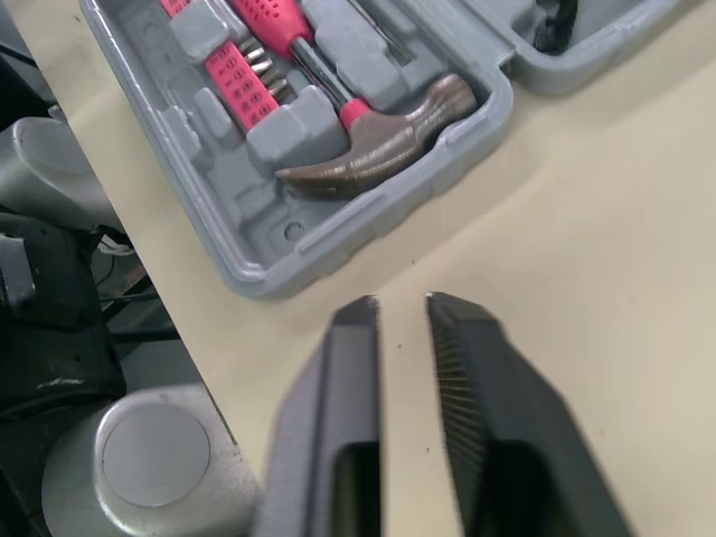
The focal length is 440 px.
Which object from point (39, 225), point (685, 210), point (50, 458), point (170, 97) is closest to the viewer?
point (685, 210)

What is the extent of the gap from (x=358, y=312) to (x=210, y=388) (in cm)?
10.3

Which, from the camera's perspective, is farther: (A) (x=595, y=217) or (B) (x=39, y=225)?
(B) (x=39, y=225)

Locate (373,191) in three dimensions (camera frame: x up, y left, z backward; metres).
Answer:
(0.025, -0.004, -0.150)

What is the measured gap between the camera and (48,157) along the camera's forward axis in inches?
12.42

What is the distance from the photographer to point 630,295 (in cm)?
13.6

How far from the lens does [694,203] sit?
139 millimetres

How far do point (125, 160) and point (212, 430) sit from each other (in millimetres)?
148

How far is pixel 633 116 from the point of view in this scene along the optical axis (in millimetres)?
152

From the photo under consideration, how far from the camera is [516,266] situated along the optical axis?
147mm

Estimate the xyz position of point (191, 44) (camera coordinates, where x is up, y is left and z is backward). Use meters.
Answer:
(0.097, 0.074, -0.190)

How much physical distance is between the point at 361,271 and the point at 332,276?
0.01m

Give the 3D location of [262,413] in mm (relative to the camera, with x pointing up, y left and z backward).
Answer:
(-51, 35, -153)

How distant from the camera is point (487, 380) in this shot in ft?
0.22

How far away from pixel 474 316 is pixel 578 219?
0.09 m

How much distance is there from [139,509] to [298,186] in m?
0.19

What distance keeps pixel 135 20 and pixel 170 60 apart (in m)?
0.04

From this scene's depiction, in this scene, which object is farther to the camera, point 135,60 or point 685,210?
point 135,60

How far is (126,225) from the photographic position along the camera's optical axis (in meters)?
0.20

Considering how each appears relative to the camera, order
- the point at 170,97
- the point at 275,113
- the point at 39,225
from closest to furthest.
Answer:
the point at 275,113 < the point at 170,97 < the point at 39,225

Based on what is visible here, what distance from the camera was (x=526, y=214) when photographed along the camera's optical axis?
0.15 m

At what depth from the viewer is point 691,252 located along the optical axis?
0.443 feet

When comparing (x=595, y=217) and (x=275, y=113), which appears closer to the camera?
(x=595, y=217)
